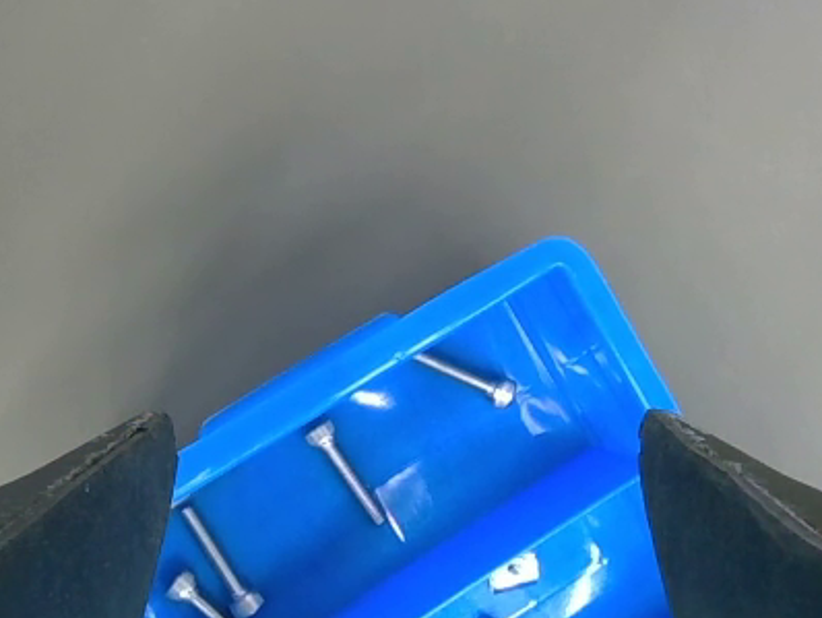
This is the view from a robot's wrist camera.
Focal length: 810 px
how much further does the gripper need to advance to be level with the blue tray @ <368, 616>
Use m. 0.031 metres
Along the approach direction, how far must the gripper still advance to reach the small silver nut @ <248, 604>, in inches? 1.4 inches
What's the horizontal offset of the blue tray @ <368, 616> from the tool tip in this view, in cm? Left by 1.3 centimetres
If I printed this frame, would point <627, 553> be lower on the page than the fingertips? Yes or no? Yes
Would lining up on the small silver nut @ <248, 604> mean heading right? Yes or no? No
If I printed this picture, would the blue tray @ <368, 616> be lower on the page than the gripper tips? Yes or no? Yes
